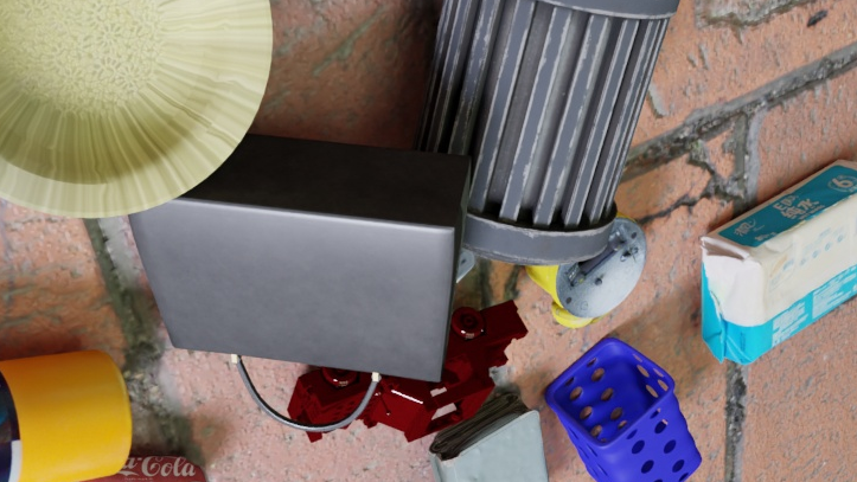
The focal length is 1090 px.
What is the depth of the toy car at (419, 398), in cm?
75.8
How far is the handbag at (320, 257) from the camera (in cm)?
64.5
